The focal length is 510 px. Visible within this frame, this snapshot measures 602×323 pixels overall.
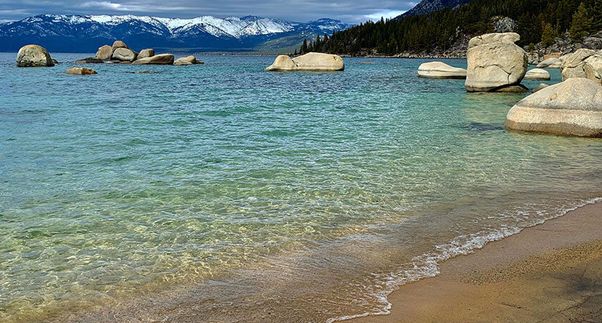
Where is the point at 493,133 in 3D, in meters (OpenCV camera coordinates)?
(6.60, -0.97, 17.72)

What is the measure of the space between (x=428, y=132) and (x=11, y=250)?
14058mm

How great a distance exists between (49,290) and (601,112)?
16796 millimetres

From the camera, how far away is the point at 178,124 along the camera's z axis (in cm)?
1927

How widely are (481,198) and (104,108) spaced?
19.5m

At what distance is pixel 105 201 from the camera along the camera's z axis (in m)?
9.03

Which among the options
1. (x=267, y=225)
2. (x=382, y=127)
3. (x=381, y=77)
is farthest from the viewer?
(x=381, y=77)

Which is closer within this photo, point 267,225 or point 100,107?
point 267,225

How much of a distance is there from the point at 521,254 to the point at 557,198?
3.50 m

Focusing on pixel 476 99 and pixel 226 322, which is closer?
pixel 226 322

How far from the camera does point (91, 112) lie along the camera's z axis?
22.4 m

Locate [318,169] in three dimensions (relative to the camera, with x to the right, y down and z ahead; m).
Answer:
(0.40, 0.18, 11.78)

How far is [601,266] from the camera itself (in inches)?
240

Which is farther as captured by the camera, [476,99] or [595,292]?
[476,99]

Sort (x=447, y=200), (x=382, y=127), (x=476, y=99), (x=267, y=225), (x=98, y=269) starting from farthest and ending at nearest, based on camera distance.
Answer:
(x=476, y=99), (x=382, y=127), (x=447, y=200), (x=267, y=225), (x=98, y=269)

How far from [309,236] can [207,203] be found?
240cm

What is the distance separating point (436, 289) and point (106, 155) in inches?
397

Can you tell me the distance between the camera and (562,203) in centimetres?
917

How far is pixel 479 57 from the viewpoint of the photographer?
34957mm

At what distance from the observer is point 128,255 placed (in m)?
6.65

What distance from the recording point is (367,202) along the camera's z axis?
9.23 meters

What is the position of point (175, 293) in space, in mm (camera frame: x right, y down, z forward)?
(-1376, 1439, 5608)

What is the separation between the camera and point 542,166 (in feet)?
40.2
